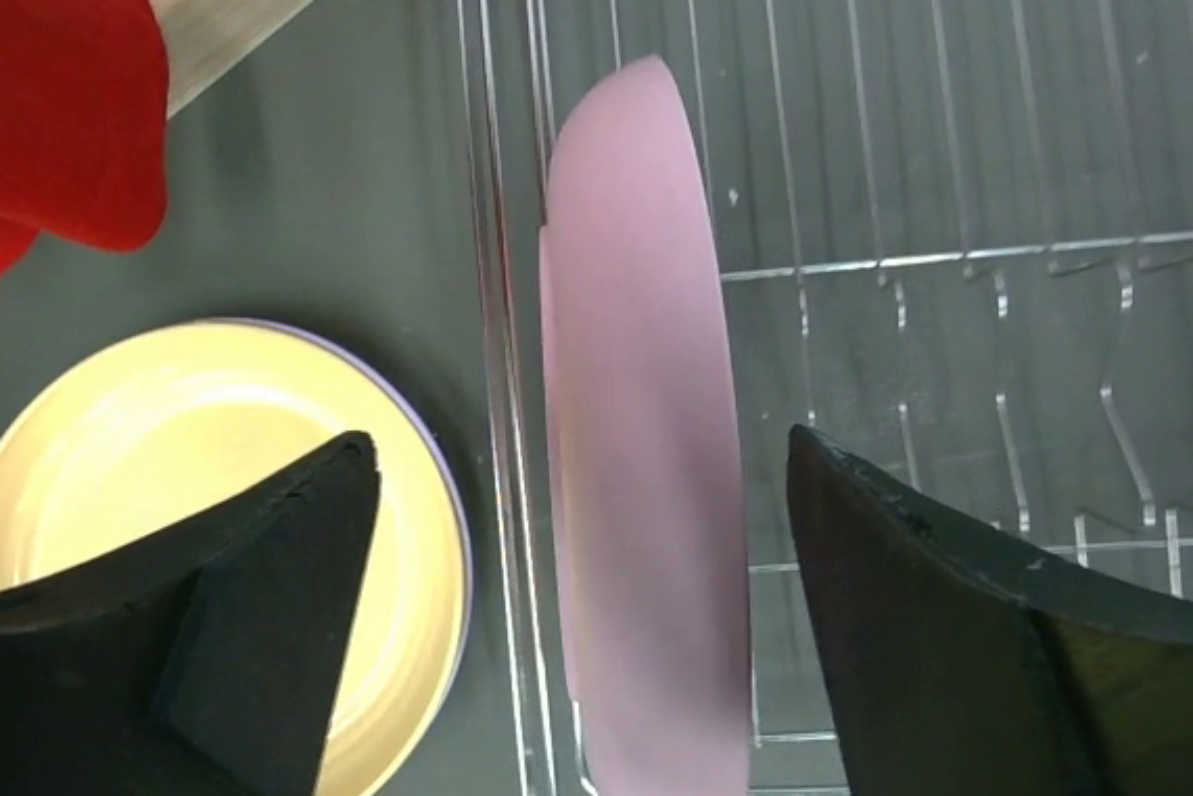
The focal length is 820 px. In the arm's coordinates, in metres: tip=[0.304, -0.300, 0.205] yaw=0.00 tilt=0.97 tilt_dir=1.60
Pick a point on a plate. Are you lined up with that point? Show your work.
Plate: pixel (642, 469)
Going straight down, the gripper lands at: (605, 436)
Gap right in the image ≈ 0.011 m
Gap up in the image ≈ -0.002 m
Image right, in the arm's axes = (cos(yaw), sin(yaw)) = (cos(0.00), sin(0.00)) = (1.000, 0.000)
Image up, in the arm's axes = (-sin(yaw), cos(yaw)) = (0.000, 1.000)
Move = gap right × image right + gap up × image up = 0.011 × (1.000, 0.000) + (-0.002) × (0.000, 1.000) = (0.011, -0.002) m
Goal = tip + move = (0.304, -0.300) + (0.011, -0.002) = (0.315, -0.302) m
Length of the move = √(0.011² + (-0.002)²) = 0.011 m
Lined up (within 0.02 m)? 0.011 < 0.02, so yes
